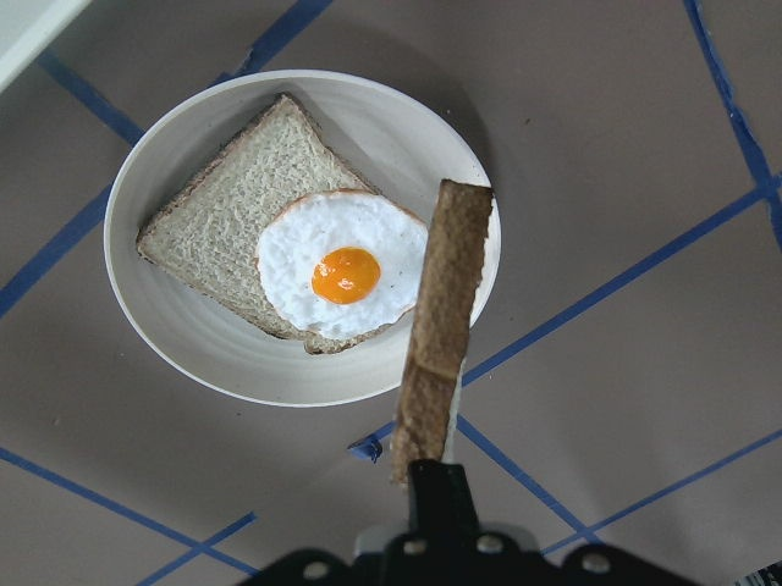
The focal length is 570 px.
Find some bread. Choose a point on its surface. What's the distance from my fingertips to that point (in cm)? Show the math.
Where the fingertips would meet: pixel (435, 497), depth ~ 16.0 cm
Bread: pixel (462, 210), depth ~ 17.0 cm
Forward = object depth - fingertip depth = 17.0 - 16.0 = 1.0 cm
Right of the fingertips ~ 0.9 cm
Down from the fingertips ~ -8.2 cm
Total distance = sqrt(forward**2 + right**2 + down**2) = sqrt(1.0**2 + 0.9**2 + (-8.2)**2) = 8.3 cm
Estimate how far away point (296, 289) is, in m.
0.30
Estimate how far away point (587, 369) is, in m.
0.40
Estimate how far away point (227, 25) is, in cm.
24.6
